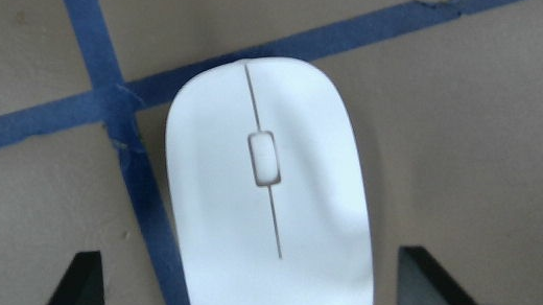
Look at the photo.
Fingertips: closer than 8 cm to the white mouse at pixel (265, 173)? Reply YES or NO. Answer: YES
